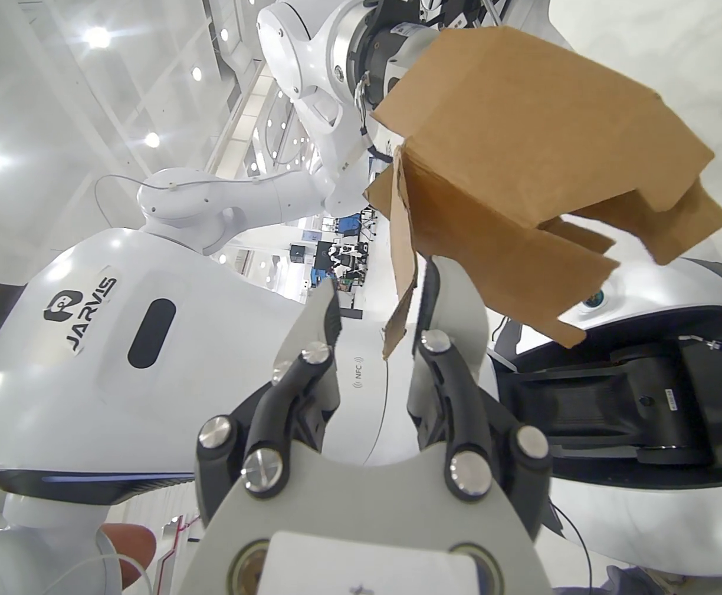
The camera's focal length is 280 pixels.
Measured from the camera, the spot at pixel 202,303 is 31.0 cm away.
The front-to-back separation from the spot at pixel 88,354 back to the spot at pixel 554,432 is 39.3 cm.
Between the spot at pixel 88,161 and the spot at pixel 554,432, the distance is 519.8 cm.
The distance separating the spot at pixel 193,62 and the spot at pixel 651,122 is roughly 636.2 cm.
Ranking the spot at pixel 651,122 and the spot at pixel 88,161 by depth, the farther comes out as the spot at pixel 88,161.
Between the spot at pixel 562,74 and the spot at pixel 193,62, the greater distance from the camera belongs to the spot at pixel 193,62.
